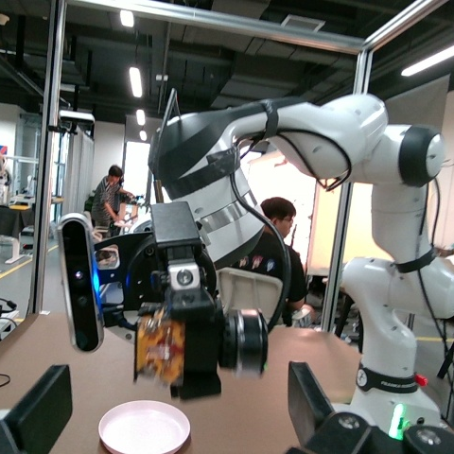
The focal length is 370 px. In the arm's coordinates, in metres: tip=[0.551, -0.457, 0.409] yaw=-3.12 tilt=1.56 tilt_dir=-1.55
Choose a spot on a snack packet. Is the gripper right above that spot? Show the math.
Snack packet: pixel (161, 345)
Spot straight below the gripper: below the picture
Offset right in the picture ≈ -0.016 m
Offset up in the picture ≈ 0.079 m
Picture right, in the arm's axes = (cos(yaw), sin(yaw)) = (cos(-3.12), sin(-3.12)) = (-1.000, -0.022)
Picture up, in the arm's axes = (-sin(yaw), cos(yaw)) = (0.022, -1.000)
Move = offset right · picture right + offset up · picture up = -0.016 · (-1.000, -0.022) + 0.079 · (0.022, -1.000) = (0.018, -0.079) m
Goal = tip + move = (0.551, -0.457) + (0.018, -0.079) = (0.569, -0.536) m
Length of the move = √(0.018² + (-0.079)²) = 0.081 m
Lined up (within 0.02 m)? 0.081 ≥ 0.02, so no
